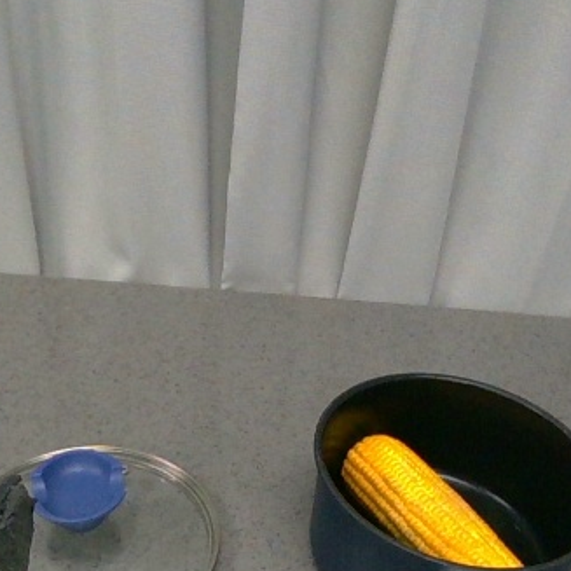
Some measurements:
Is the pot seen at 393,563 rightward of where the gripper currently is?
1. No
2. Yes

2.

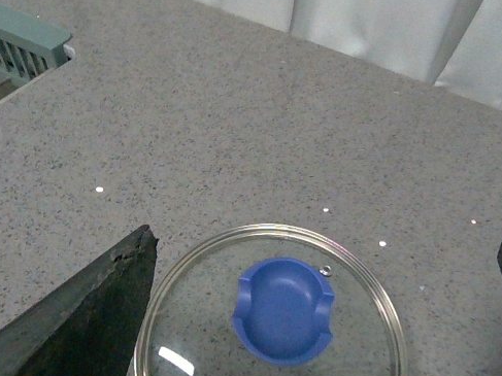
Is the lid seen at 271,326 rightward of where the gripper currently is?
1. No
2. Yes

1.

